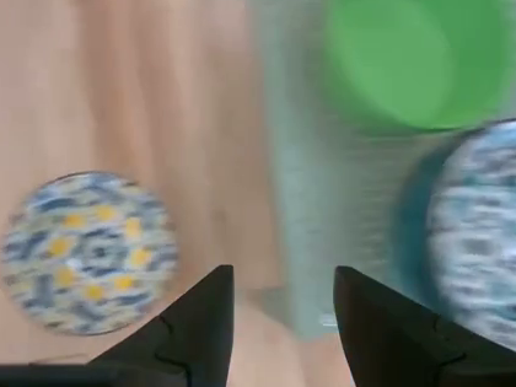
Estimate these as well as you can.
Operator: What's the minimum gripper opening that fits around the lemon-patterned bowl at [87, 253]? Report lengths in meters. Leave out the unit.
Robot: 0.120
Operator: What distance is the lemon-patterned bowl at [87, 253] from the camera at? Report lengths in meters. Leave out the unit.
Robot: 0.338
